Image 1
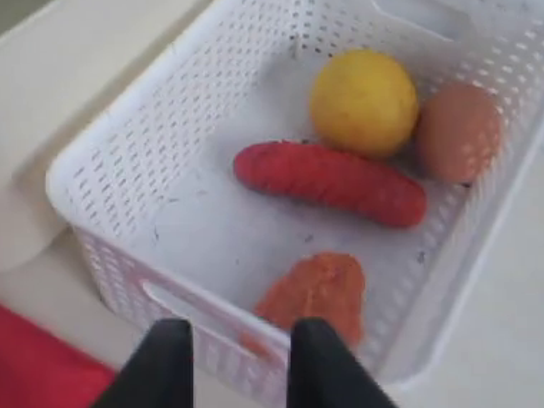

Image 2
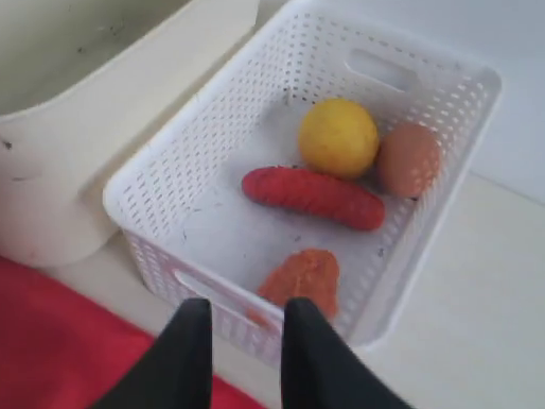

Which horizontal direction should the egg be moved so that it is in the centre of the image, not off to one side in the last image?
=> left
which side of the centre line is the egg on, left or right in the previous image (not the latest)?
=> right
